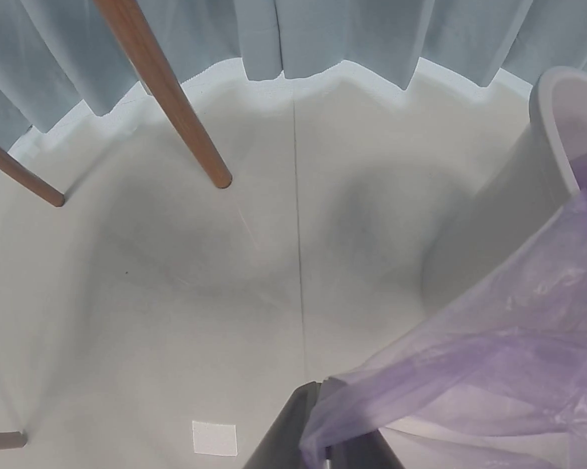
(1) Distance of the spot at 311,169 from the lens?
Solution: ~14.7 in
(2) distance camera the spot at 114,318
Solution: ~12.0 in
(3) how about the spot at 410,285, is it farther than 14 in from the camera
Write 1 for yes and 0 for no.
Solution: 0
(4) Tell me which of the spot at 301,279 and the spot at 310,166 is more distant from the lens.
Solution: the spot at 310,166
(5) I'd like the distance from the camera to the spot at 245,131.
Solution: ~16.4 in
